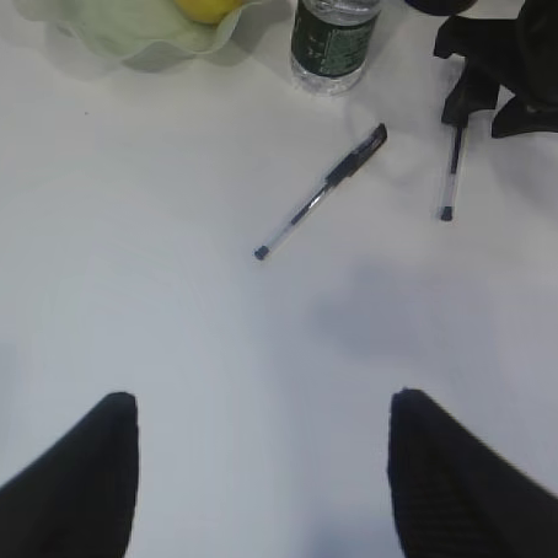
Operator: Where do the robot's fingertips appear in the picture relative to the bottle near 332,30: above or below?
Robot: Below
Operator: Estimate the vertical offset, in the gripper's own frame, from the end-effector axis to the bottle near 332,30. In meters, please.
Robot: 0.080 m up
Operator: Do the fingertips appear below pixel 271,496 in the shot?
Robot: No
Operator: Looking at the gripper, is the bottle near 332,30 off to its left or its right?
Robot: Right
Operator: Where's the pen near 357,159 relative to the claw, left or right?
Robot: Right
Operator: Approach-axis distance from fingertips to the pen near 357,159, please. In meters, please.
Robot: Around 0.367 m
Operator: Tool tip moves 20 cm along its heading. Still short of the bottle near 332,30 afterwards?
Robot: Yes
